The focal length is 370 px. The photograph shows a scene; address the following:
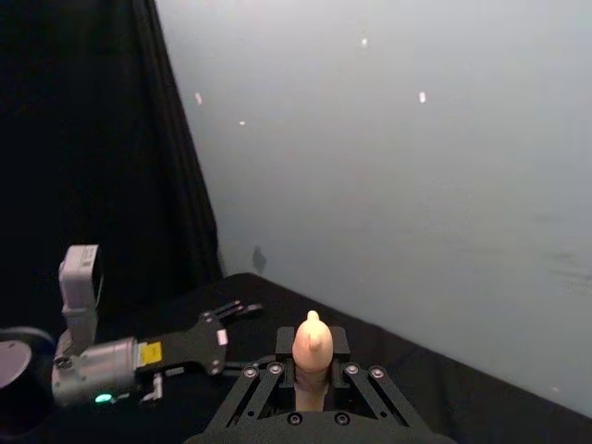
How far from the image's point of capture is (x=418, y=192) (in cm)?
48.6

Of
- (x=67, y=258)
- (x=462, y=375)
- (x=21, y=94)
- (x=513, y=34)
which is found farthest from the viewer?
(x=21, y=94)

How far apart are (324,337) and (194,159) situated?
0.924 metres

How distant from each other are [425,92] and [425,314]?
0.311 metres

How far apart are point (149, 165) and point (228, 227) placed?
0.265 metres

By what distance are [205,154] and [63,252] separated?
417 millimetres

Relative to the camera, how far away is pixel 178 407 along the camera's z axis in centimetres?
50.2

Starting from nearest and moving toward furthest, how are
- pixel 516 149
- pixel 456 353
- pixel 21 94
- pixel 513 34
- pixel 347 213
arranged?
1. pixel 513 34
2. pixel 516 149
3. pixel 456 353
4. pixel 347 213
5. pixel 21 94

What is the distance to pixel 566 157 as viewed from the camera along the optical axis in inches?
13.59

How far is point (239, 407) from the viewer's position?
0.117 meters

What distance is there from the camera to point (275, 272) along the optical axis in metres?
0.853

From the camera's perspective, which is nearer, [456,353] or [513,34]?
[513,34]

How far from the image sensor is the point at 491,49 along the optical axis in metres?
0.368

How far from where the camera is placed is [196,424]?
46.8 cm

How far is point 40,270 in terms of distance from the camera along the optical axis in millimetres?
843

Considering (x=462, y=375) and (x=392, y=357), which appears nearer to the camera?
(x=462, y=375)

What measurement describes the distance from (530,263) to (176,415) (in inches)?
18.90

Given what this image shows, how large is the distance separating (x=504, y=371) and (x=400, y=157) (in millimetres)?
306

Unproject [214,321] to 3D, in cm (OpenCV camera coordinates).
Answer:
(-9.4, 11.7, 42.9)

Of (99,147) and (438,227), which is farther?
(99,147)

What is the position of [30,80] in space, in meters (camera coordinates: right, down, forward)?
(-0.582, -0.315, 0.799)

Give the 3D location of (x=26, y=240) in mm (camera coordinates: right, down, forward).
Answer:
(-609, 40, 821)

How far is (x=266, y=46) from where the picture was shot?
0.641 m
